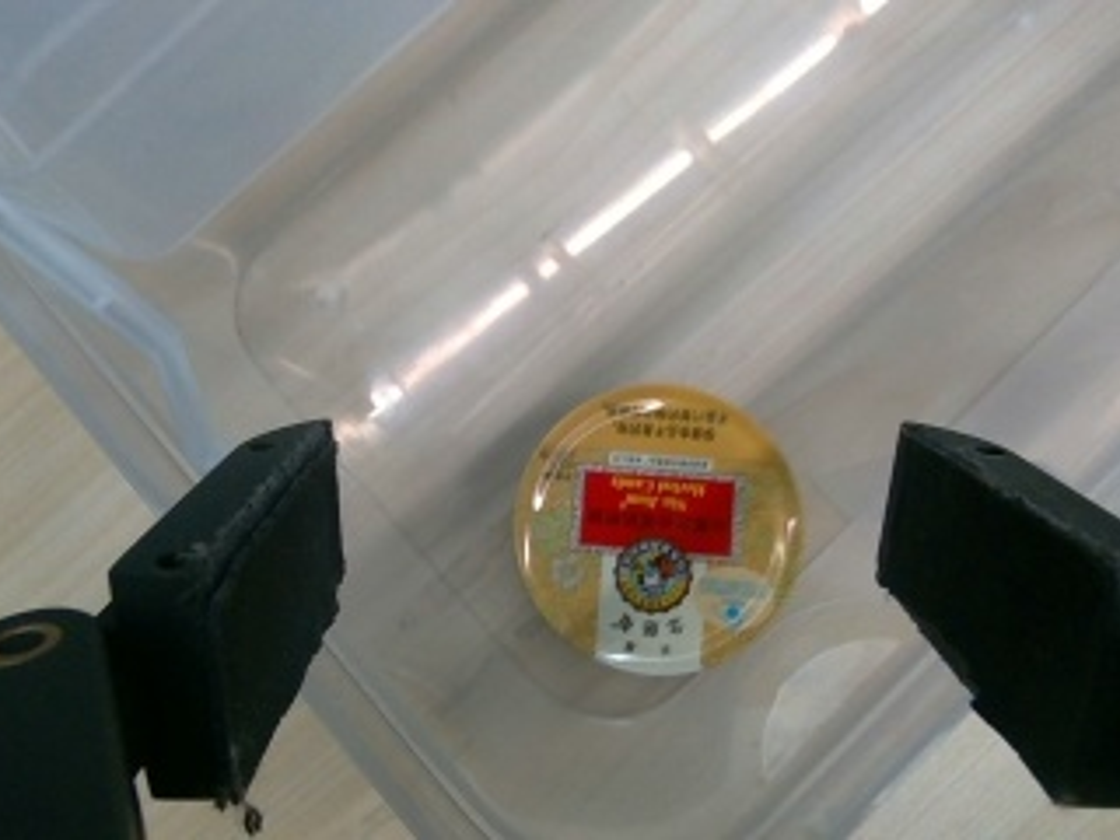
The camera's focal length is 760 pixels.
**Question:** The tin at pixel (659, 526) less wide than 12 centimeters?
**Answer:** yes

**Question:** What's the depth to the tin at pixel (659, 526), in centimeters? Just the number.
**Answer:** 18.3

